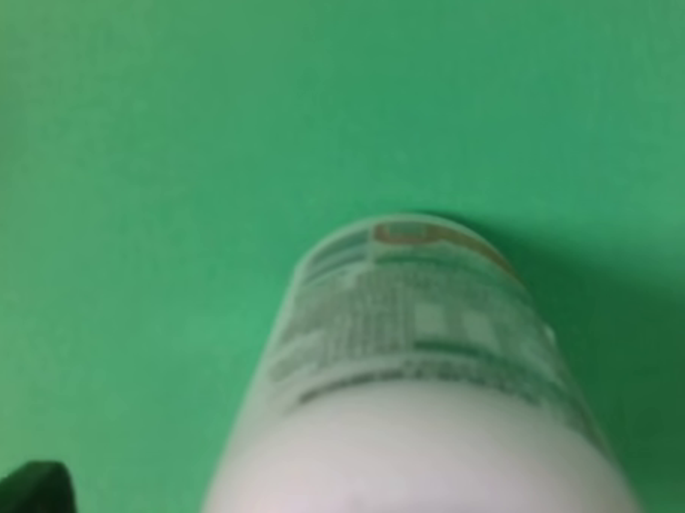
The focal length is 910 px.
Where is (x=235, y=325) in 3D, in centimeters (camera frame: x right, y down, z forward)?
(-2.6, 1.7, 21.8)

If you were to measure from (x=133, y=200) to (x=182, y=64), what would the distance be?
3.3cm

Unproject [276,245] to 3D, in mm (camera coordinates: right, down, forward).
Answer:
(-15, -3, 213)

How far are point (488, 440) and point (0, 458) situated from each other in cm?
16.2

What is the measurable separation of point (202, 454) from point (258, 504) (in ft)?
0.417

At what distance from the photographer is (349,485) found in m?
0.099

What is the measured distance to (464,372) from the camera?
0.117 metres

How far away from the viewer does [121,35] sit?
205 millimetres

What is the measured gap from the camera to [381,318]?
0.132 metres

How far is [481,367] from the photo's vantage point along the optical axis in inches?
4.71

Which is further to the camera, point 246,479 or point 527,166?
point 527,166

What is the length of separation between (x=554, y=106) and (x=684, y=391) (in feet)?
0.250

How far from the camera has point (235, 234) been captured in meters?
0.213

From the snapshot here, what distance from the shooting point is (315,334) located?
0.136m

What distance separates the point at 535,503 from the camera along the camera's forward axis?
0.099 m

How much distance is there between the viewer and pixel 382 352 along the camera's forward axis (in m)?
0.121

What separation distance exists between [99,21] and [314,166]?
0.056m

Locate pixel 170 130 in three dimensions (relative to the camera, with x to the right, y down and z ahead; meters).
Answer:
(-0.039, -0.029, 0.209)

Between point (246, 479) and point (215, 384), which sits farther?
point (215, 384)

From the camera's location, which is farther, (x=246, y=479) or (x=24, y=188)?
(x=24, y=188)
